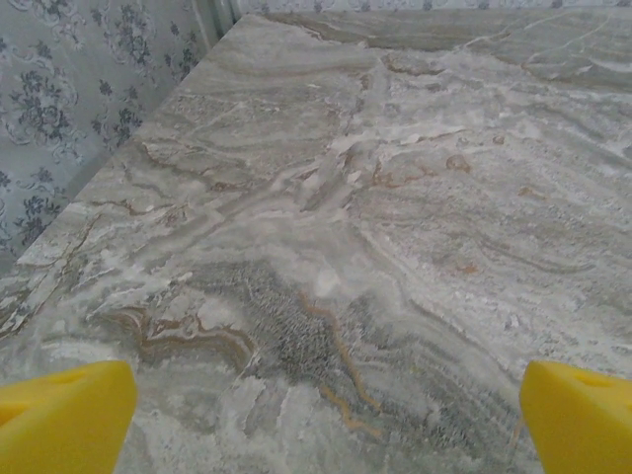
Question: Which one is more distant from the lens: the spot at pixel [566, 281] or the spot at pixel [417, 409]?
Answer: spot at pixel [566, 281]

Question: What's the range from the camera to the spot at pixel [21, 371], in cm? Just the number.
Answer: 17.7

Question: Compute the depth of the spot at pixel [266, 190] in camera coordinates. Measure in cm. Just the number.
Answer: 23.5

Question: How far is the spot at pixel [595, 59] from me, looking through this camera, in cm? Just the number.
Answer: 28.0

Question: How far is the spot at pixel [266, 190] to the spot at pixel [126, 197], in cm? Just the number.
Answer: 9.3

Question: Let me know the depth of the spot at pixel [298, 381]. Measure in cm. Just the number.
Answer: 15.8

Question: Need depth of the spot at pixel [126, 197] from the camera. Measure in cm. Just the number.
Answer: 24.8

